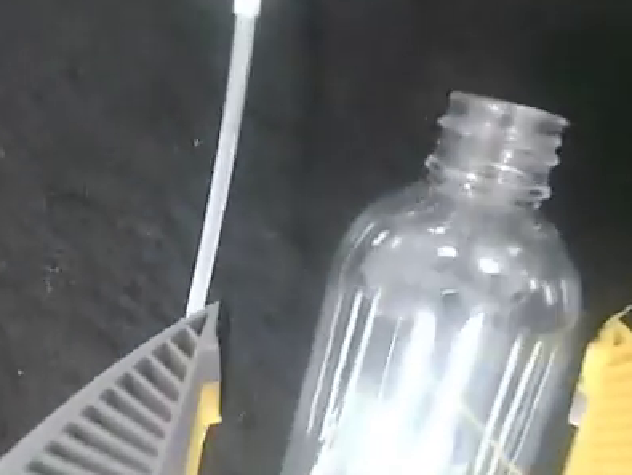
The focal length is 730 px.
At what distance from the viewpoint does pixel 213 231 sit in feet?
0.571

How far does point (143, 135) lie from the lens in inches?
7.02

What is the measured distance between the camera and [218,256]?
176 mm

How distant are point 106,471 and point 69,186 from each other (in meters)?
0.112

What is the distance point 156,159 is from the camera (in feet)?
0.584

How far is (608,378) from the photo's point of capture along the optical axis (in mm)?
112

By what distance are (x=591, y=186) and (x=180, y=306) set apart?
0.100m

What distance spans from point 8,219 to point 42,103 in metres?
0.034

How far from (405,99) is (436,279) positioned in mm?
57

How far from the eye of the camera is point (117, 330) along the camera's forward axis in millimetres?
191

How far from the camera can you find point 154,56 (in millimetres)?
174

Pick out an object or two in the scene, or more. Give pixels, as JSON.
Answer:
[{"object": "clear bottle", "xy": [429, 379]}]

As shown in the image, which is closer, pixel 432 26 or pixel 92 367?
pixel 432 26

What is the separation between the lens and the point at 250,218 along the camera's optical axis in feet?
0.562

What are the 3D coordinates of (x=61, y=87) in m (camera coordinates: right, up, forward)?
(-0.065, 0.038, 0.185)

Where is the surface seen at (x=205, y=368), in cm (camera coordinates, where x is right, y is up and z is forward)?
(-1.8, -2.1, 11.6)
